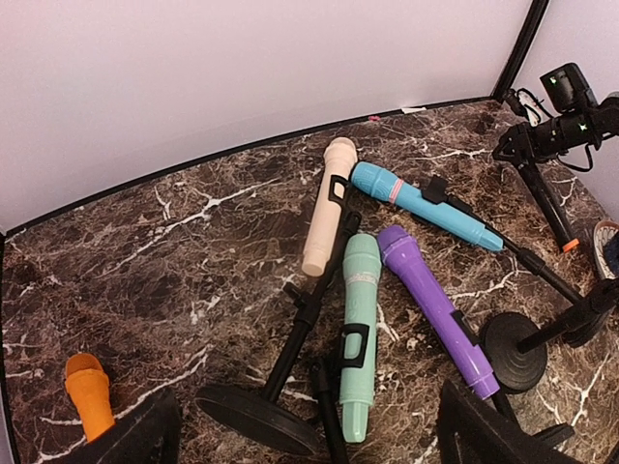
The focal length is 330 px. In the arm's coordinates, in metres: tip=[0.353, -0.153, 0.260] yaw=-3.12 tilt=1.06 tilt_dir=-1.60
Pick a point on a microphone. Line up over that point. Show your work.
Microphone: pixel (372, 179)
Going straight down, the gripper lands at: (291, 430)
Offset right in the image ≈ 0.112 m
Offset up in the image ≈ 0.317 m
Image right, in the arm's axes = (cos(yaw), sin(yaw)) = (cos(-3.12), sin(-3.12)) = (-1.000, -0.022)
Image up, in the arm's axes = (-sin(yaw), cos(yaw)) = (0.022, -1.000)
Move = offset right × image right + offset up × image up = 0.112 × (-1.000, -0.022) + 0.317 × (0.022, -1.000) = (-0.105, -0.319) m
Target = tip + move = (0.353, -0.153) + (-0.105, -0.319) = (0.248, -0.472) m
Distance to move = √((-0.105)² + (-0.319)²) = 0.336 m
Lined up before moving (within 0.02 m)? 0.336 ≥ 0.02, so no
